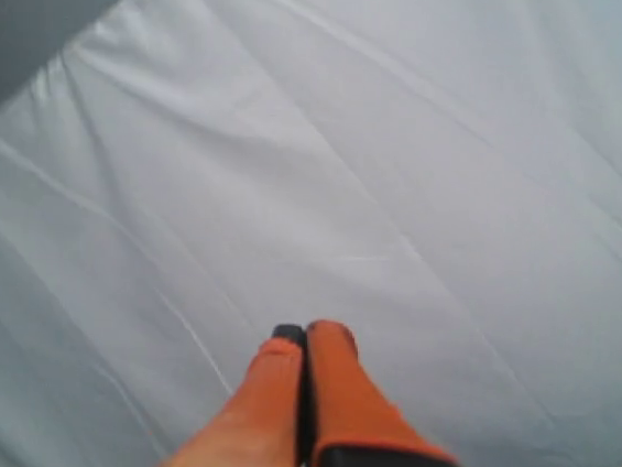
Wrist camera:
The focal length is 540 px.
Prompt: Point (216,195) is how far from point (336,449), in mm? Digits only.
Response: 768

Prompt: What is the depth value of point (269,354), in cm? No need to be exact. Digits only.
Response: 10

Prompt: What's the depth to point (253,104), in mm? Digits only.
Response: 806

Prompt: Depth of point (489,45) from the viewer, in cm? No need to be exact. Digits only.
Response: 73

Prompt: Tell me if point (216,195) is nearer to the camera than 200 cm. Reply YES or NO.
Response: YES

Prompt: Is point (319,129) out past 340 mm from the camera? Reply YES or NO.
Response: YES

